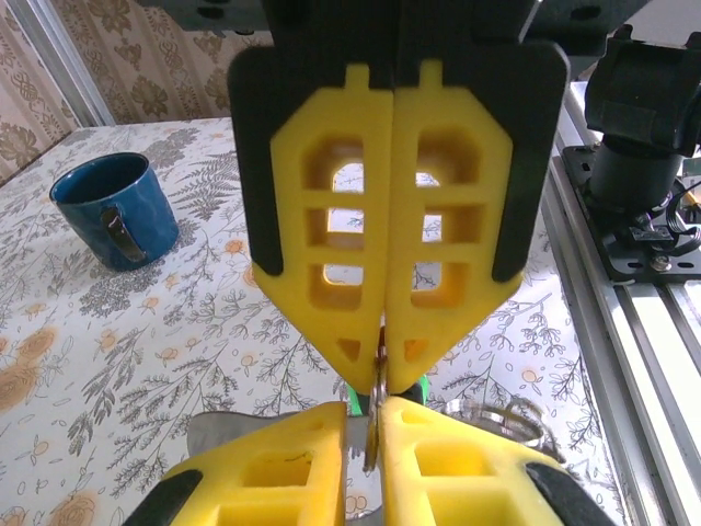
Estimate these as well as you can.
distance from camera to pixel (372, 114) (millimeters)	67
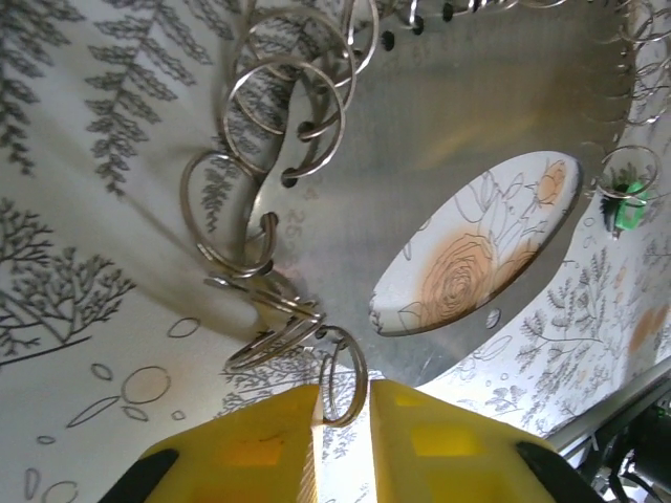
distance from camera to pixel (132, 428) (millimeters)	84
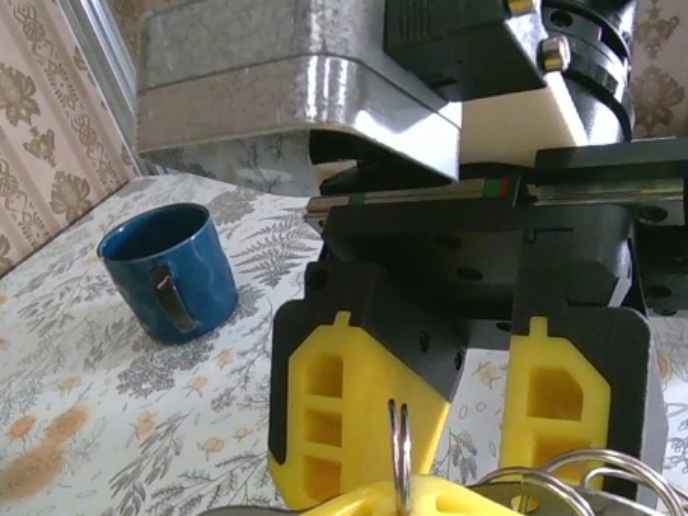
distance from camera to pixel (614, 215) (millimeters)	112
